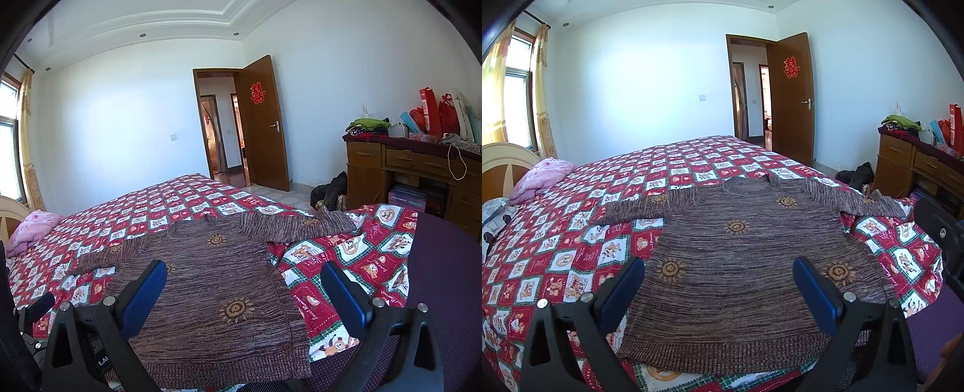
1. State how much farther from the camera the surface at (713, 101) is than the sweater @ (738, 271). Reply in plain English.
The additional distance from the camera to the surface at (713, 101), beyond the sweater @ (738, 271), is 1.97 m.
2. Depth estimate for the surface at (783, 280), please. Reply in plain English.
From where the picture was taken, the surface at (783, 280) is about 0.25 m away.
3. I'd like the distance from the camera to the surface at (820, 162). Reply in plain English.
The surface at (820, 162) sits 2.19 m from the camera.
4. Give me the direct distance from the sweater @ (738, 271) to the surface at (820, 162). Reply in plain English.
The sweater @ (738, 271) and the surface at (820, 162) are 2.44 m apart.
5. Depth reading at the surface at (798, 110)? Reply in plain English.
Relative to the camera, the surface at (798, 110) sits at a depth of 2.14 m.
